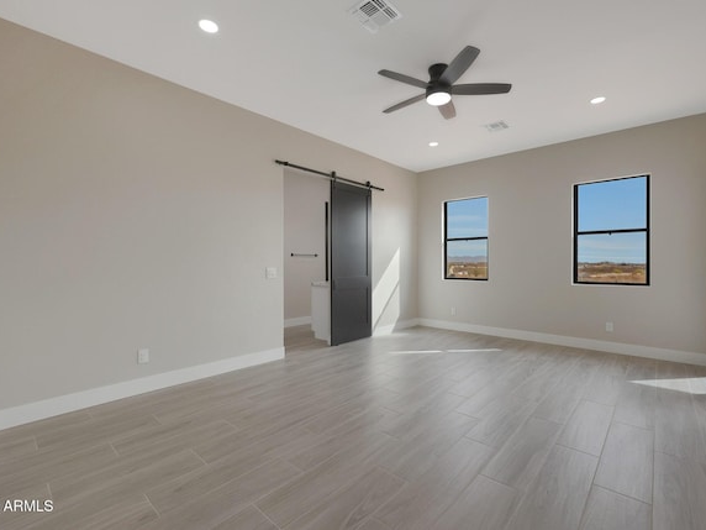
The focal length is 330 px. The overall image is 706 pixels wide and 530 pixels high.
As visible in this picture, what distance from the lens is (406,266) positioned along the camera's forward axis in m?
6.39

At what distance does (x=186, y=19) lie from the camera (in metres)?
2.51

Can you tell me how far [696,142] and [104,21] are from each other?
6.17 metres

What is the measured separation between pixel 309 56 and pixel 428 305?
15.8ft

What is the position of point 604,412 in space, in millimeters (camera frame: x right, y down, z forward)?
(2069, 1206, 2702)

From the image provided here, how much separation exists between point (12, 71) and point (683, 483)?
17.0 feet

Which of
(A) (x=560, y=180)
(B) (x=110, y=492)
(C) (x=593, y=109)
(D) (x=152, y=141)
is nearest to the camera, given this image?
(B) (x=110, y=492)

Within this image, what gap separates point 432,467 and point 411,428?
1.62 ft

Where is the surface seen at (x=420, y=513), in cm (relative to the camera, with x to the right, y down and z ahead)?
(33, 121, 162)

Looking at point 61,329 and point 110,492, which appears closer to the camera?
point 110,492

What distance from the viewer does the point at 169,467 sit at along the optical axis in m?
2.03

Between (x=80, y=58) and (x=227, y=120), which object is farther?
(x=227, y=120)

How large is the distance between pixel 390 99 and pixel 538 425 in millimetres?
3402

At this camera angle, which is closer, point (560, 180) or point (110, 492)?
point (110, 492)

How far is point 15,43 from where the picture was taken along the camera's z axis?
256cm

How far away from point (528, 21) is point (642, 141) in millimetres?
3091

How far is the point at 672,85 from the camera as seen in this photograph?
129 inches

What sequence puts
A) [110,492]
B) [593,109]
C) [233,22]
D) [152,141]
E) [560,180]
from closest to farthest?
[110,492], [233,22], [152,141], [593,109], [560,180]

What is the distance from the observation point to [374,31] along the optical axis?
2.57 m

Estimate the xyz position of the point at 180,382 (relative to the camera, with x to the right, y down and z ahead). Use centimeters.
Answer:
(-174, 119, 342)

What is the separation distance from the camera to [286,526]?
1.55 m

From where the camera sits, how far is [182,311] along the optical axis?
3.45 meters

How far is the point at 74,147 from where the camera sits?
2.82 meters
